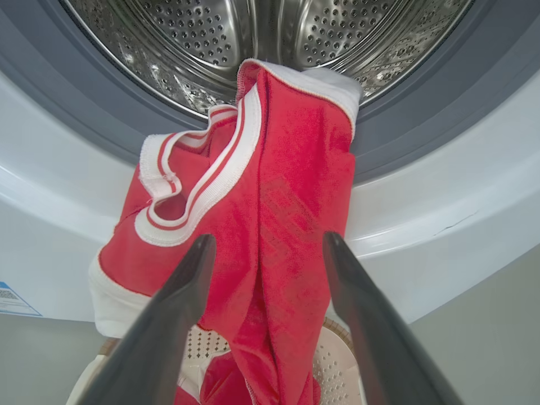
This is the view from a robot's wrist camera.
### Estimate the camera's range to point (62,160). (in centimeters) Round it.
It's about 20 cm away.

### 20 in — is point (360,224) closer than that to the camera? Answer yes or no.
Yes.

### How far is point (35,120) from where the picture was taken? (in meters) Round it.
Depth: 0.18 m.

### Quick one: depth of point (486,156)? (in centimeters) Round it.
20 cm from the camera.

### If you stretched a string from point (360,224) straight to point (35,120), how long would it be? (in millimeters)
Roughly 261 mm in a straight line.

